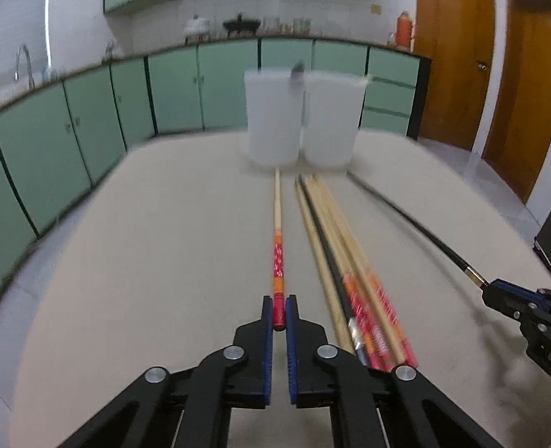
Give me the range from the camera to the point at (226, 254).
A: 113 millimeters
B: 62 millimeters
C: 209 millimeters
C
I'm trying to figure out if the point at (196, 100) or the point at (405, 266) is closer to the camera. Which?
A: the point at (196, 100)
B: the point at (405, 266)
B
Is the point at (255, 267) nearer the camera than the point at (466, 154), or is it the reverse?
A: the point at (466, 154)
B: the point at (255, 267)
B
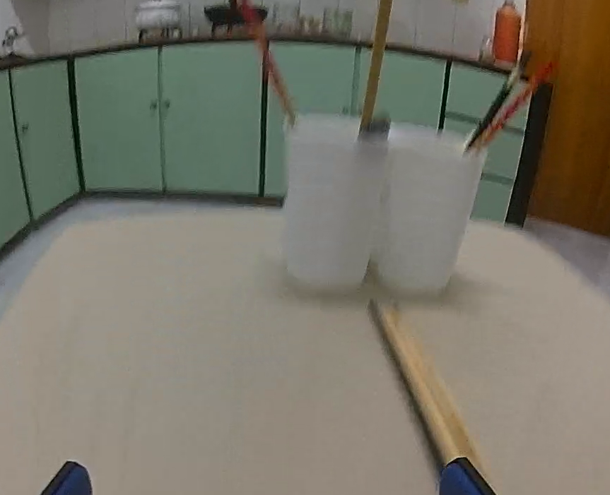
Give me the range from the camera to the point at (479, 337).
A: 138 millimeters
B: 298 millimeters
B
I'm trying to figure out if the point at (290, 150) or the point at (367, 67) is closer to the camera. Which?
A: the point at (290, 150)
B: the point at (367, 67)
A
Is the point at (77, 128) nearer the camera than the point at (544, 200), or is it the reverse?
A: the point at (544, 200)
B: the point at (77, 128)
B
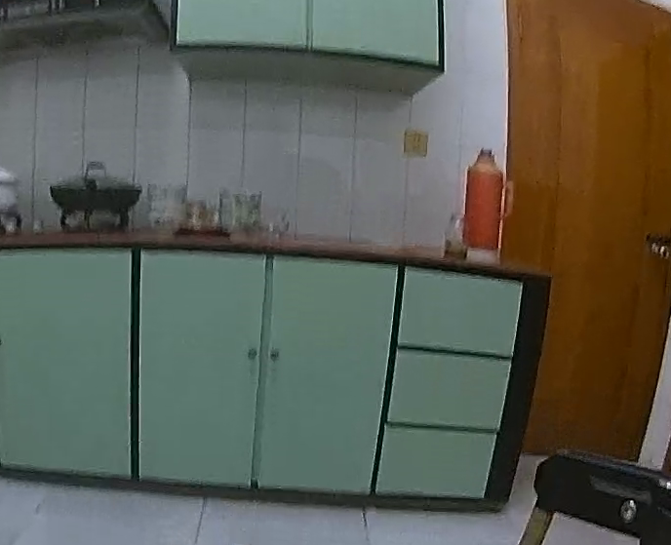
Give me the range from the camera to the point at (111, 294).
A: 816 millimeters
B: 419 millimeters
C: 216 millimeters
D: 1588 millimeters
D
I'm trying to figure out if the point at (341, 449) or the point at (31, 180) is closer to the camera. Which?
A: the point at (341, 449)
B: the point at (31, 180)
A
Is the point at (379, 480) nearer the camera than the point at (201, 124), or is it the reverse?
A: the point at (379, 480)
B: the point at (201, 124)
A
